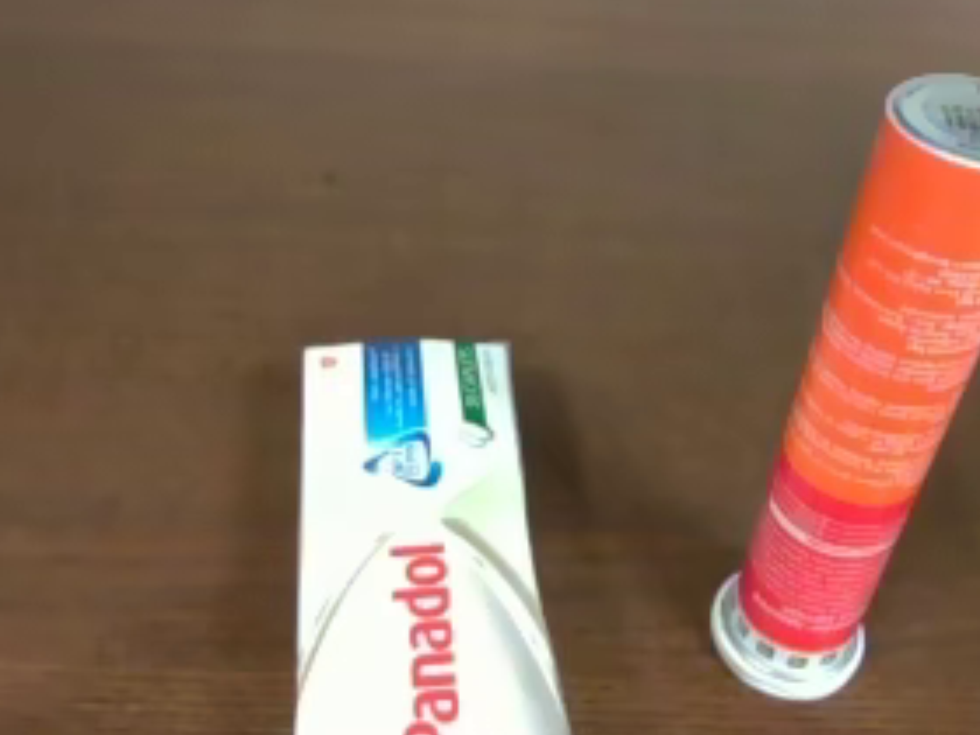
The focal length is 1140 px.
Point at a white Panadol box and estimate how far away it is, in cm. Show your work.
Location: (428, 705)
Edge pixels: (302, 604), (536, 592)
Size in the image = sqrt((536 - 302)**2 + (604 - 592)**2) = 234 px
Actual size ~ 4.7 cm
Depth = focal length * actual size / size in the image = 1140 * 4.7 / 234 = 22.9 cm
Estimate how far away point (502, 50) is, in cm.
46.4
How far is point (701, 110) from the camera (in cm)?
44.0
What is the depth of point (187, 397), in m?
0.305
